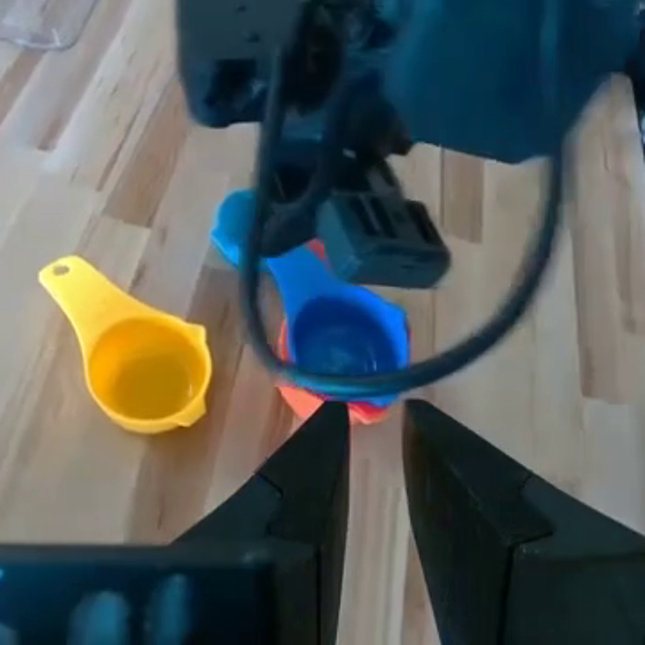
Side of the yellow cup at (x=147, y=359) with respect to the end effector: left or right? For the yellow cup at (x=147, y=359), it's left.
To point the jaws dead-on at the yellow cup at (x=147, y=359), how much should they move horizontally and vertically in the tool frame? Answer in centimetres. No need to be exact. Move the gripper 13 cm to the left and 9 cm down.
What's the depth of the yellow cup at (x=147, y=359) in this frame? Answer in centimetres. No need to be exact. Estimated at 38 cm.
